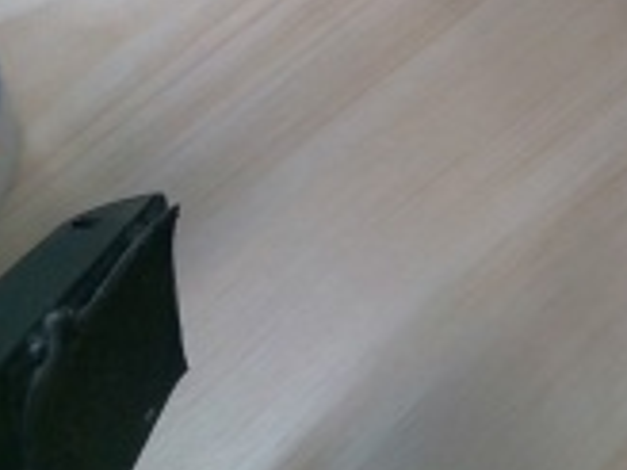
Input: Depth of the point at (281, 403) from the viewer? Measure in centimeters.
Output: 14.5 cm
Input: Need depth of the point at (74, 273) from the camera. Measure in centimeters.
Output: 8.1 cm
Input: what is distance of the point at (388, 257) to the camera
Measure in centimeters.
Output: 15.6 cm
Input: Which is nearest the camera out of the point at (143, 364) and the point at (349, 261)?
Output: the point at (143, 364)
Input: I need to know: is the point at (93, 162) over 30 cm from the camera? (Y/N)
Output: N
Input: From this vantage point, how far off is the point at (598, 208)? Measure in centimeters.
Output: 15.6 cm
